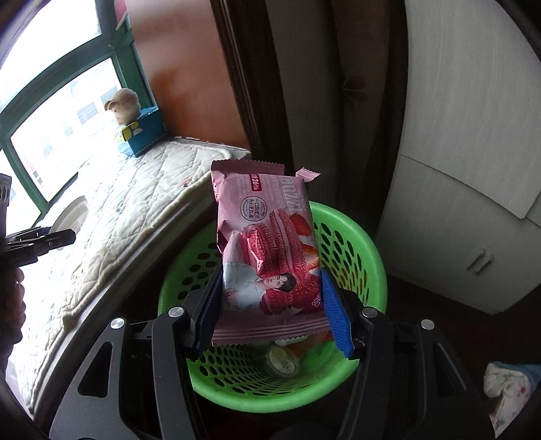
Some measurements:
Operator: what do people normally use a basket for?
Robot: It's used for holding or carrying loose items.
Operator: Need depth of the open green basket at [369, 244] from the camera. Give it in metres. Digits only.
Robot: 0.213
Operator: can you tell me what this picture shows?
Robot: A black two-fingered gripper has a pink wrapper over a round green basket on the floor, beside a white surface by a window.
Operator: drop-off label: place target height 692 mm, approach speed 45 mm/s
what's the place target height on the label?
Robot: 692 mm
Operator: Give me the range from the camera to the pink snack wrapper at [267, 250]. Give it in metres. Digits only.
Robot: 0.114
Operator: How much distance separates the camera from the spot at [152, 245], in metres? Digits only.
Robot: 0.239
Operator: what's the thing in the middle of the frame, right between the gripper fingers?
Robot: It's a pink and red snack wrapper.
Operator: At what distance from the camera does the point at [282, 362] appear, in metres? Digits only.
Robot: 0.293
